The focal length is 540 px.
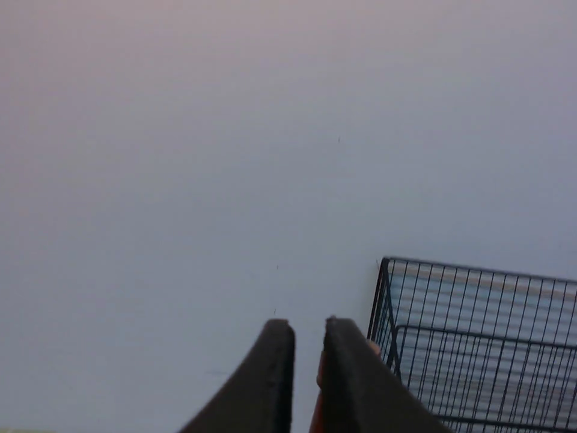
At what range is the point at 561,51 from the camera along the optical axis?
1.776 feet

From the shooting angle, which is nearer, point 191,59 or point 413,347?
point 191,59

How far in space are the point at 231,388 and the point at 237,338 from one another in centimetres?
48.8

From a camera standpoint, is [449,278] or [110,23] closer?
[110,23]

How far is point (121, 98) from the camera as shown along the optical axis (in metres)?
0.501

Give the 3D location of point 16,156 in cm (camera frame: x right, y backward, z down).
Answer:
(-24.6, -50.0, -5.5)

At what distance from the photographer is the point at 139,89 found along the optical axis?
50.2cm

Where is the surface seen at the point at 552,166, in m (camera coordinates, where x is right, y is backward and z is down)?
(0.275, -0.562, -0.052)

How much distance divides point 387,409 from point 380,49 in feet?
1.586

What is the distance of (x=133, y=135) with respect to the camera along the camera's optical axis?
1.658ft

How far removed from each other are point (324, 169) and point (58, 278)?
27.8 centimetres

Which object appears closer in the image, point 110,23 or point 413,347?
point 110,23

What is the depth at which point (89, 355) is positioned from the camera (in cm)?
55.3

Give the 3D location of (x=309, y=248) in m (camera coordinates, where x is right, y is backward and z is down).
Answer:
(0.021, -0.545, 0.032)

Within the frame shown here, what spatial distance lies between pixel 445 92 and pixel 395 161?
8.2 cm

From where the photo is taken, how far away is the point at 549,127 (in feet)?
1.818

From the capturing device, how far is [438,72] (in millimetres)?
529

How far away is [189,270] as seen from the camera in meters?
0.537

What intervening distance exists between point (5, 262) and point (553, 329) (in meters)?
0.574

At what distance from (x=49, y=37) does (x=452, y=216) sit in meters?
0.418

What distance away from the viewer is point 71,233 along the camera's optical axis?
0.519 m
